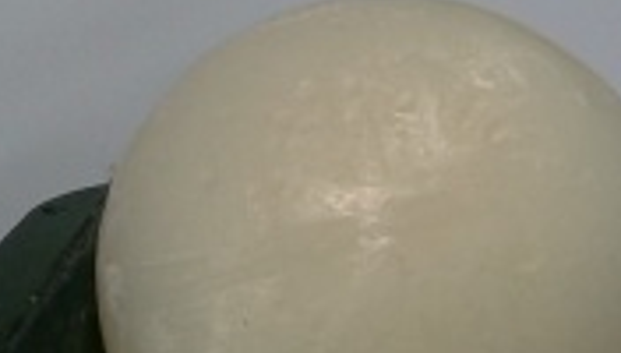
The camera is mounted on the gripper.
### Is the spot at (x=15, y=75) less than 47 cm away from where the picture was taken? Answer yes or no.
Yes

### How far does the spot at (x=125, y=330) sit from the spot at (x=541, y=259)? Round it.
4 cm

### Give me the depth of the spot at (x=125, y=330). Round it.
7 cm

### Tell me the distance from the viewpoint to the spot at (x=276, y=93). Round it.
7 cm

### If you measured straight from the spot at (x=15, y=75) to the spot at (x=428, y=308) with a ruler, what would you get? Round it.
17 cm

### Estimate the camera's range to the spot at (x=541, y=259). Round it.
7 cm

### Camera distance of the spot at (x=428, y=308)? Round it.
7 cm

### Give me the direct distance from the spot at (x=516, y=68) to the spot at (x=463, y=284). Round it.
2 cm

